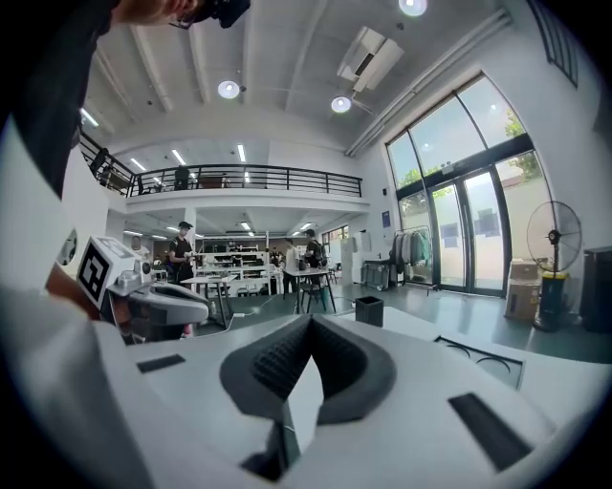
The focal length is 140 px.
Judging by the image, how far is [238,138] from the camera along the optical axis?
396.6 cm

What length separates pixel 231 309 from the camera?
2.250 metres

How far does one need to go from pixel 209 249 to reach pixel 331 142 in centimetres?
554.1

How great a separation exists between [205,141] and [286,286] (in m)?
6.450

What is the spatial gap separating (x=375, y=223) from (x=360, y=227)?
0.766 m

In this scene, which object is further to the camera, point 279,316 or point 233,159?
point 233,159

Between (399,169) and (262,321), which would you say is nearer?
(262,321)

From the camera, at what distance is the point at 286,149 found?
14.534ft

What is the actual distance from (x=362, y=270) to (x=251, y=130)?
6.107 meters

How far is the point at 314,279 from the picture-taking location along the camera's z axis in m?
2.616

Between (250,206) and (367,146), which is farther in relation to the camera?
(367,146)

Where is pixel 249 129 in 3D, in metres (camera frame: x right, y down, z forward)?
(-2.147, -3.941, 4.004)

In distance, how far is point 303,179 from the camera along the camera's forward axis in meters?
4.530

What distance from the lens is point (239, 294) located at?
12.115ft

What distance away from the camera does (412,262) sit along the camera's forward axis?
296.1 centimetres

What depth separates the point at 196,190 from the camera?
3.076 meters

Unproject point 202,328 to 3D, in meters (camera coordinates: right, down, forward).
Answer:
(-1.681, 1.314, 1.725)
